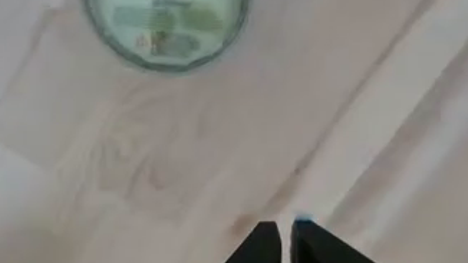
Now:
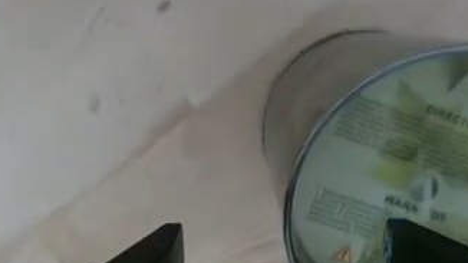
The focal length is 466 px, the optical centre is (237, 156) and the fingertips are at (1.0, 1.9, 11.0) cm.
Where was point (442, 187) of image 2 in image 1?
out of view
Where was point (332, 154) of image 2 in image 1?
out of view
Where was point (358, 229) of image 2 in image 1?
[144, 25]
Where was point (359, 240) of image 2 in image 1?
[147, 31]
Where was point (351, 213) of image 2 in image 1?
[136, 16]
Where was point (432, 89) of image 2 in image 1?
out of view
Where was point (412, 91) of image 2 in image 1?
out of view
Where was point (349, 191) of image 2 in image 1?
[130, 4]
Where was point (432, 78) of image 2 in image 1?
out of view
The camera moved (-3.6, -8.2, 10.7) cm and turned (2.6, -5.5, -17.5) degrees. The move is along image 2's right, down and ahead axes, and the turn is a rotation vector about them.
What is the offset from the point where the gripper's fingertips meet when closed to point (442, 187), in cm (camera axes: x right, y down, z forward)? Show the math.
In image 1: out of view, so can't triangulate
Depth ≈ 12.2 cm
Right of the camera = (x - centre x) · depth / focal length = (442 - 237) · 12.2 / 466 = 5.4 cm
Down from the camera = (y - centre y) · depth / focal length = (187 - 156) · 12.2 / 466 = 0.8 cm
From the fingertips = (right, down, depth) - fingertips = (5.4, 0.8, 12.2) - (1.0, 1.9, 11.0) = (4.4, -1.1, 1.2) cm
Between the fingers? no
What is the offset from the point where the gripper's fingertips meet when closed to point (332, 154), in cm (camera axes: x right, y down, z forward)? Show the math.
In image 1: out of view, so can't triangulate
Depth ≈ 11.8 cm
Right of the camera = (x - centre x) · depth / focal length = (332 - 237) · 11.8 / 466 = 2.4 cm
Down from the camera = (y - centre y) · depth / focal length = (154 - 156) · 11.8 / 466 = -0.1 cm
From the fingertips = (right, down, depth) - fingertips = (2.4, -0.1, 11.8) - (1.0, 1.9, 11.0) = (1.4, -2.0, 0.8) cm
Between the fingers? maybe
